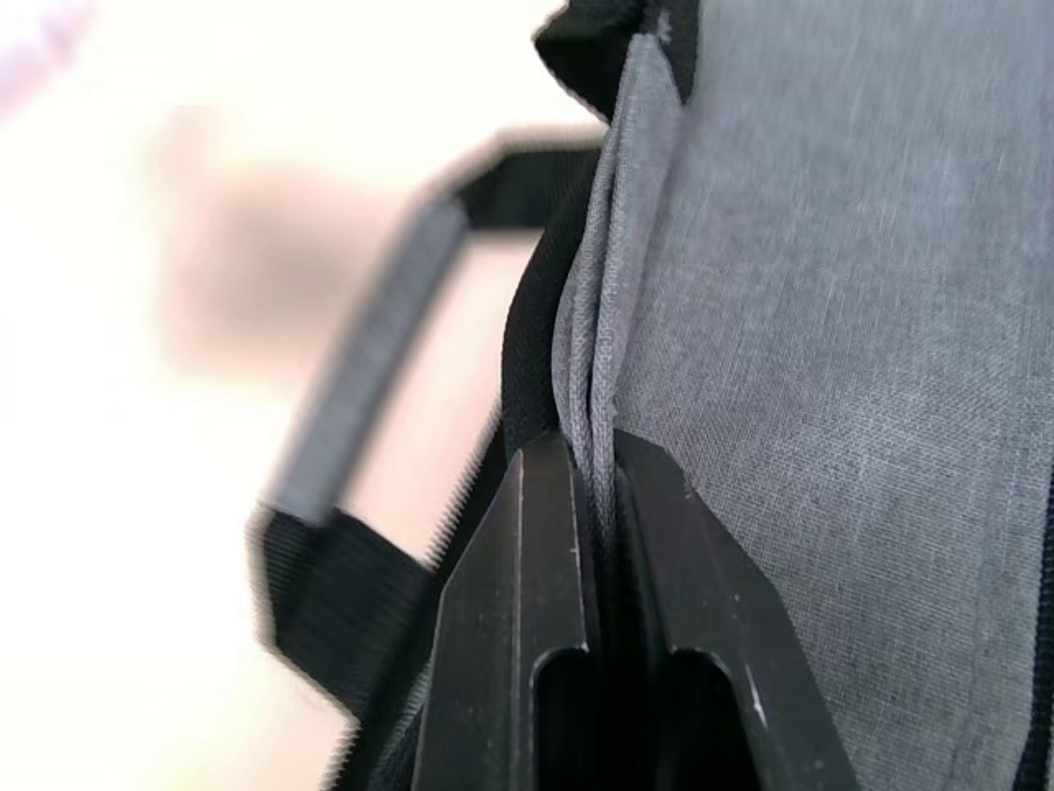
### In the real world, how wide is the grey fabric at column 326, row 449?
Roughly 1.3 centimeters

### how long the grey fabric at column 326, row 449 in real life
Roughly 8.7 centimeters

